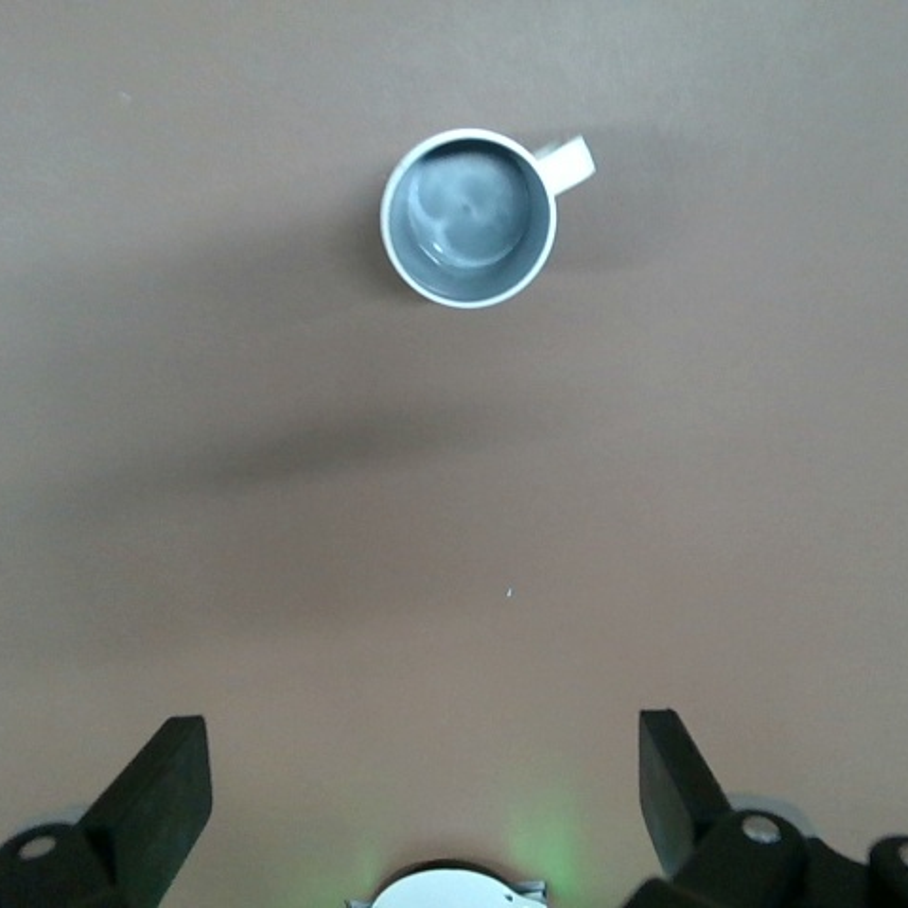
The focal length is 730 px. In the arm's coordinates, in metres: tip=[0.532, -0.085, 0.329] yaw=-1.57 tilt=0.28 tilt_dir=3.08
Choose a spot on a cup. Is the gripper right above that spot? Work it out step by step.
Cup: pixel (468, 197)
Spot straight below the gripper: (460, 352)
Offset right in the image ≈ 0.006 m
Offset up in the image ≈ 0.094 m
Image right, in the arm's axes = (cos(yaw), sin(yaw)) = (cos(-1.57), sin(-1.57)) = (0.001, -1.000)
Image up, in the arm's axes = (-sin(yaw), cos(yaw)) = (1.000, 0.001)
Move = offset right · image right + offset up · image up = 0.006 · (0.001, -1.000) + 0.094 · (1.000, 0.001) = (0.094, -0.006) m
Goal = tip + move = (0.532, -0.085) + (0.094, -0.006) = (0.626, -0.091) m
Distance to move = √(0.094² + (-0.006)²) = 0.094 m
Lined up (within 0.02 m)? 0.094 ≥ 0.02, so no
